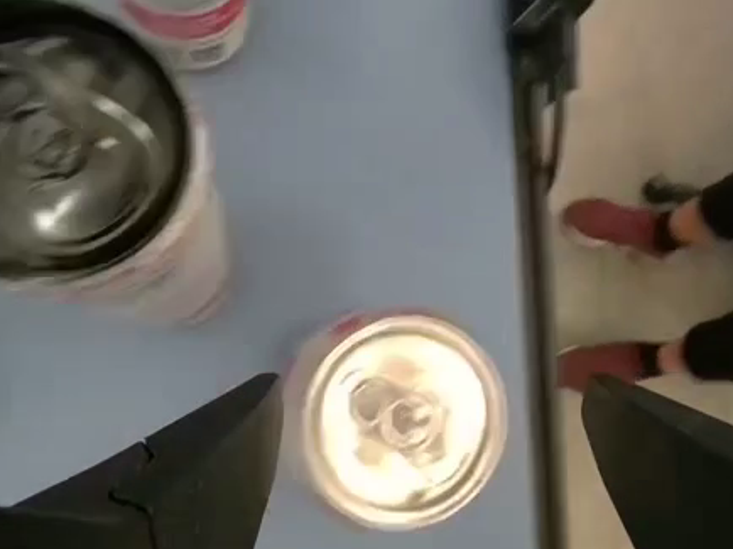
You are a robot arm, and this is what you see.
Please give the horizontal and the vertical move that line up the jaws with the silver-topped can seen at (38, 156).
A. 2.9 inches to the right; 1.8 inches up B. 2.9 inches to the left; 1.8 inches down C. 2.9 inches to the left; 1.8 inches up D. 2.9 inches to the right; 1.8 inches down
C
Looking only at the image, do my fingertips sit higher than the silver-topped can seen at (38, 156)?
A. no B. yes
A
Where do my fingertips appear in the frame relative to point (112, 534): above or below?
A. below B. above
B
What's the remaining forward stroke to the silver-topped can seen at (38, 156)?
0.3 inches
